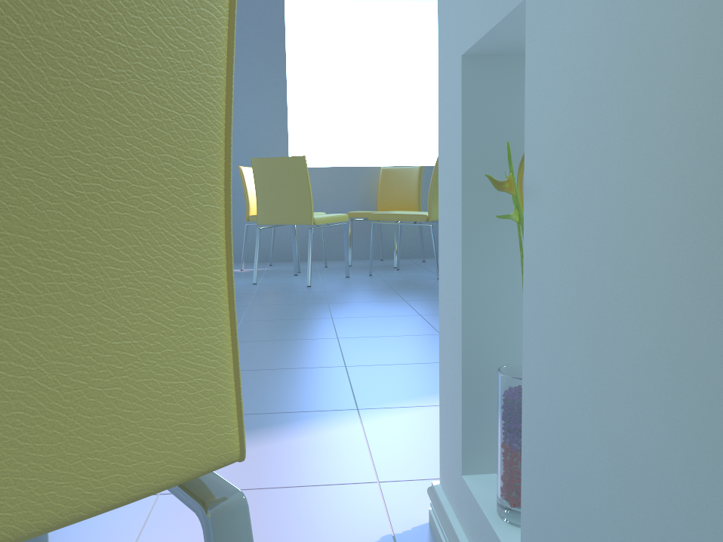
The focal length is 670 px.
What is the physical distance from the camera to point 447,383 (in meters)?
0.87

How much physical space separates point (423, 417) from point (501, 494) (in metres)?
0.74

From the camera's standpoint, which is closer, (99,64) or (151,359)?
(99,64)

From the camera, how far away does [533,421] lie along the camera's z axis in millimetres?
547

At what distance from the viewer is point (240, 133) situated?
4.98 meters

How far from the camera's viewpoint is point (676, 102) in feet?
1.08

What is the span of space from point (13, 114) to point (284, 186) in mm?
3420

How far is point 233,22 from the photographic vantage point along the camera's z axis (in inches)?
12.0

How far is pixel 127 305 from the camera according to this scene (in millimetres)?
283

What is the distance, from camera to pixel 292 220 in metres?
3.64

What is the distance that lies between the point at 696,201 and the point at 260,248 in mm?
4855

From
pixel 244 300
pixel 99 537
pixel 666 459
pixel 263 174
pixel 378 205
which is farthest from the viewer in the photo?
pixel 378 205

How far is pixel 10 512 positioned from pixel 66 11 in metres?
0.19

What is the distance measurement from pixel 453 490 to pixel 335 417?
0.60 metres

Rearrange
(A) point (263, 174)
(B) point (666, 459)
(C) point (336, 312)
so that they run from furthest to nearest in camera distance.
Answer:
(A) point (263, 174) → (C) point (336, 312) → (B) point (666, 459)

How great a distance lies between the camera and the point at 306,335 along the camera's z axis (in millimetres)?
2305

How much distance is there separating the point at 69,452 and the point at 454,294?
0.60m

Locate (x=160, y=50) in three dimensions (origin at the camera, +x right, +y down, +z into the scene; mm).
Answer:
(-83, -91, 276)

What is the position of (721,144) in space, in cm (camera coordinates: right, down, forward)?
(16, -6, 30)

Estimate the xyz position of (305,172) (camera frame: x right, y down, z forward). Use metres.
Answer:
(-0.30, -0.52, 3.56)

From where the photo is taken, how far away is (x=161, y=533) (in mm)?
941

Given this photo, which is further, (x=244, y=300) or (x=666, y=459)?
(x=244, y=300)
